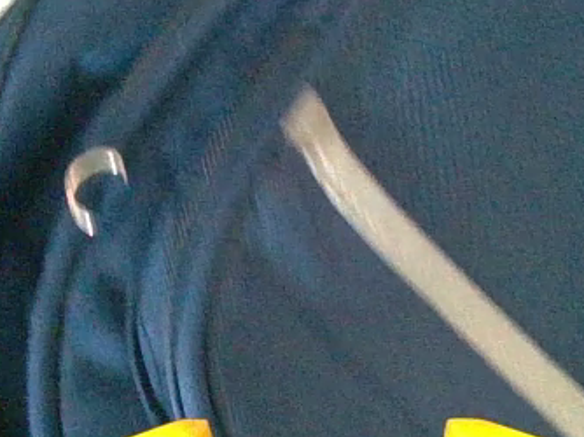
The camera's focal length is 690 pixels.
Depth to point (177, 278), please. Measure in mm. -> 166 mm
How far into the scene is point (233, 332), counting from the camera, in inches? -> 6.6 in
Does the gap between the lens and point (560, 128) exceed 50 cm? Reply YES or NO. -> NO
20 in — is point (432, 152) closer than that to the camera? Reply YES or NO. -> YES
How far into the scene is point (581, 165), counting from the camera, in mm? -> 225 mm
